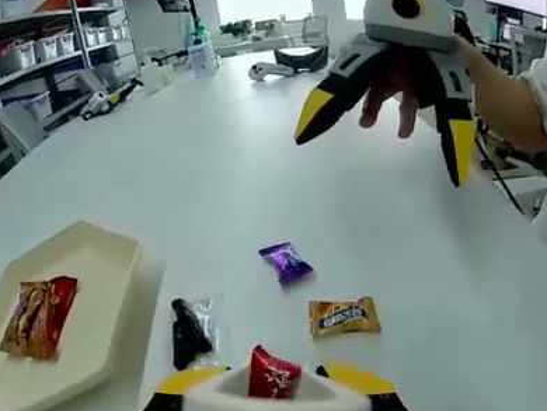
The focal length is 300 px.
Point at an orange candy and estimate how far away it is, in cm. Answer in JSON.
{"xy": [344, 316], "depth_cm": 17.6}
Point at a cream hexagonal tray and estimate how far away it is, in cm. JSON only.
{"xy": [101, 264], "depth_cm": 24.6}
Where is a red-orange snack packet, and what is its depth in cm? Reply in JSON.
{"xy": [37, 316], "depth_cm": 18.7}
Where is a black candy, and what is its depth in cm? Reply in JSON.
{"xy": [190, 330], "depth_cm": 18.3}
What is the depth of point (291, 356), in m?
0.17
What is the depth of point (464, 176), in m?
0.15
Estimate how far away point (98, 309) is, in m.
0.21
